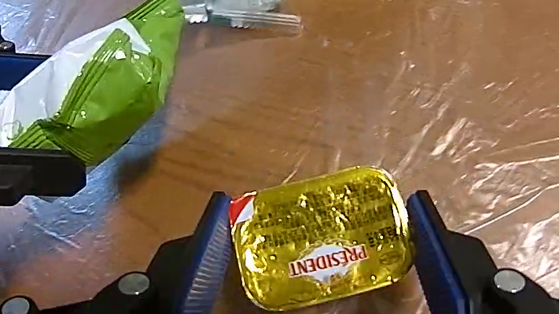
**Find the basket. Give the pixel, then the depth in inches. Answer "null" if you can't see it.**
null

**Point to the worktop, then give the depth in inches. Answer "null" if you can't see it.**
column 545, row 123, 6 inches

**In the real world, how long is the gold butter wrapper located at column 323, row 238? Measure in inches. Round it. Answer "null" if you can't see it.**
Approximately 2 inches

